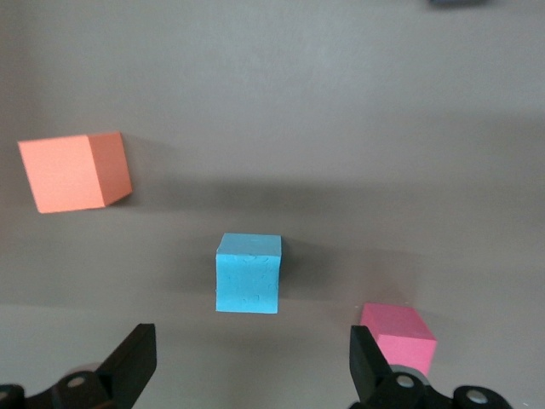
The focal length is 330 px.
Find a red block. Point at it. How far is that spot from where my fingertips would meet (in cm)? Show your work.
Where the fingertips would meet: at (254, 333), depth ~ 16.4 cm
Red block: at (405, 341), depth ~ 32.4 cm
Ahead = object depth - fingertip depth = 32.4 - 16.4 = 16.0 cm
Right of the fingertips ~ 13.9 cm
Down from the fingertips ~ 6.9 cm
Distance = sqrt(ahead**2 + right**2 + down**2) = sqrt(16.0**2 + 13.9**2 + 6.9**2) = 22.3 cm
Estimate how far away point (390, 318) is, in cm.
35.4
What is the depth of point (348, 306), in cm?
38.0
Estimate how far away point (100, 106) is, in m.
0.321
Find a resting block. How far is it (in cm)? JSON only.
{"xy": [247, 257], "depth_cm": 30.2}
